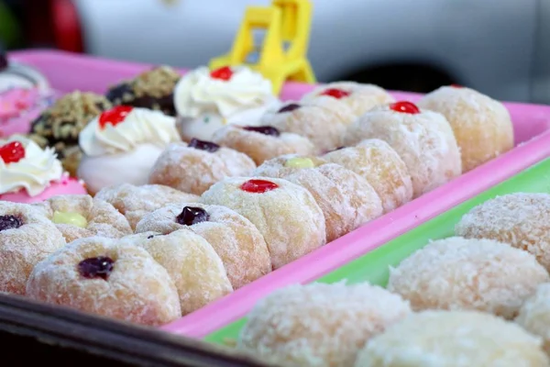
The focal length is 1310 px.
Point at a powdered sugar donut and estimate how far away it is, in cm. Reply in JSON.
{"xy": [468, 277], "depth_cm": 62.4}
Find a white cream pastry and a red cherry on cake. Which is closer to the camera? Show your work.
White cream pastry: at (221, 100), depth ~ 97.7 cm
Red cherry on cake: at (258, 186), depth ~ 73.9 cm
Compare the depths: 73.9 < 97.7
Closer: red cherry on cake
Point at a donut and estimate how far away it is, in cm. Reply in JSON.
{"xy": [107, 281], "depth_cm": 64.6}
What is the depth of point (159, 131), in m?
0.918
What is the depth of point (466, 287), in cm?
62.1
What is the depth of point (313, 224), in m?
0.730
